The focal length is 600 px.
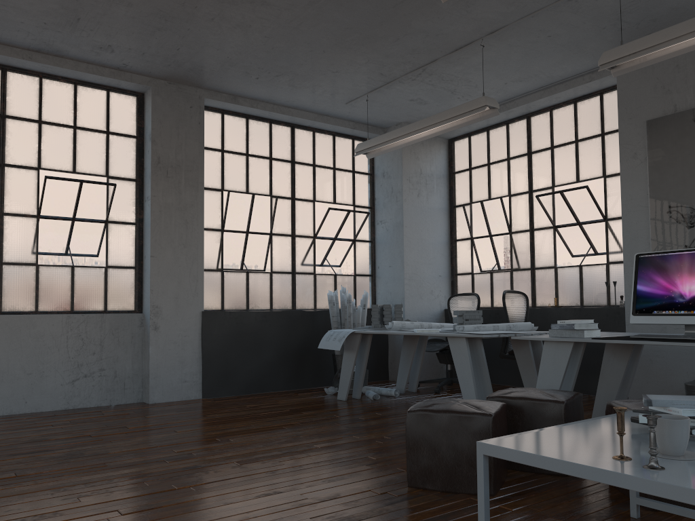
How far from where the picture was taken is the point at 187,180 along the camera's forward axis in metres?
6.24

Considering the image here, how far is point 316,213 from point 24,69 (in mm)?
15324

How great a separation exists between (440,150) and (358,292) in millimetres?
2178

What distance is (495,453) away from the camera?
1.96m

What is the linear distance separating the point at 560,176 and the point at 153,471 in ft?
17.3

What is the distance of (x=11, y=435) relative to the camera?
14.6ft

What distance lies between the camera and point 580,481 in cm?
310

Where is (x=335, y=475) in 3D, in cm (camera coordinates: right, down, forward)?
(-6, 107, 324)

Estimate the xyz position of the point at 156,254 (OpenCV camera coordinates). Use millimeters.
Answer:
(-1907, -225, 6005)

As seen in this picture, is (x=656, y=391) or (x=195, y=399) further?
(x=195, y=399)

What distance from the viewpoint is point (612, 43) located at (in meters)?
5.41

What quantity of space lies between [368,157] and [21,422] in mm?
4228

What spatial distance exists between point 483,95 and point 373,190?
9.78 ft

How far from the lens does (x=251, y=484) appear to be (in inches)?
122

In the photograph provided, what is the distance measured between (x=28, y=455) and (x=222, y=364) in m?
2.65

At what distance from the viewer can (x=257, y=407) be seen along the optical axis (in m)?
5.61

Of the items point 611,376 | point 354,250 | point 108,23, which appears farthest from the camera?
point 354,250

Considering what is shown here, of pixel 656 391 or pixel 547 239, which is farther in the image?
pixel 547 239

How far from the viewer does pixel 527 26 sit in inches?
199

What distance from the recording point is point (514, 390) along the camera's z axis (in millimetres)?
3554

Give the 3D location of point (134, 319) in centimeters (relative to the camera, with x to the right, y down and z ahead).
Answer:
(-214, 43, 602)

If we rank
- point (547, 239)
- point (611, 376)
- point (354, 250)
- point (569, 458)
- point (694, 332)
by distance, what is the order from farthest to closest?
1. point (354, 250)
2. point (547, 239)
3. point (611, 376)
4. point (694, 332)
5. point (569, 458)

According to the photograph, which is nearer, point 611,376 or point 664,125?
point 611,376
